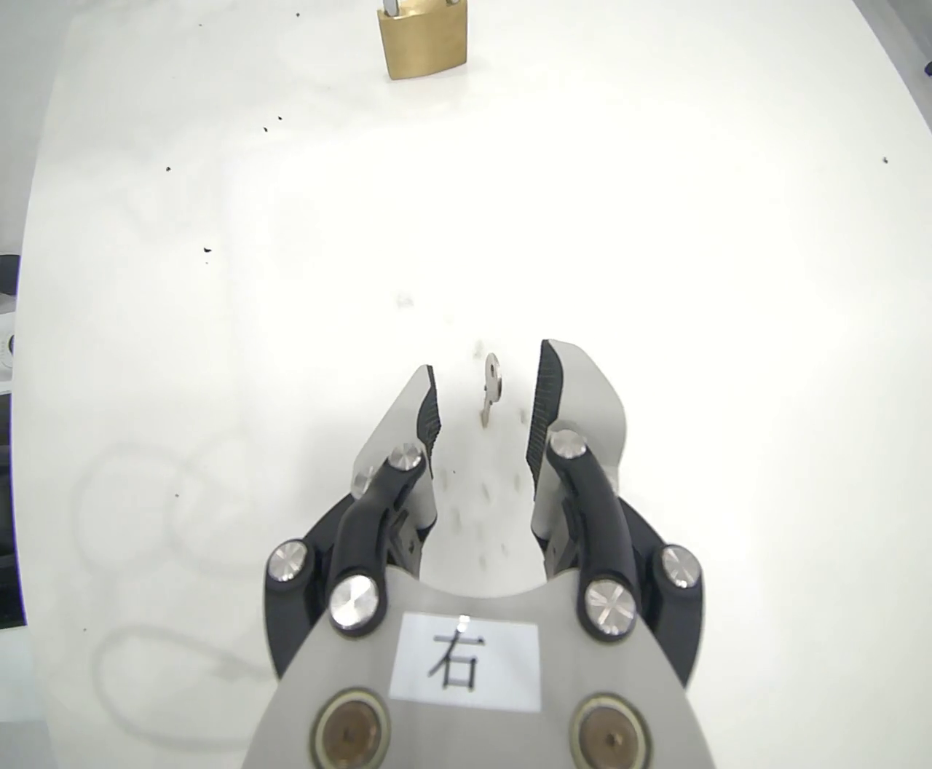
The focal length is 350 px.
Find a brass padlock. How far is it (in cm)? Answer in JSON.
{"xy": [422, 33], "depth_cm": 16.3}
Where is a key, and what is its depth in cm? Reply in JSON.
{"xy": [493, 377], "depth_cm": 15.1}
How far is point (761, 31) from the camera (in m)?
0.197
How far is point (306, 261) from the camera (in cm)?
16.2
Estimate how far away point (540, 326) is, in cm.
15.7
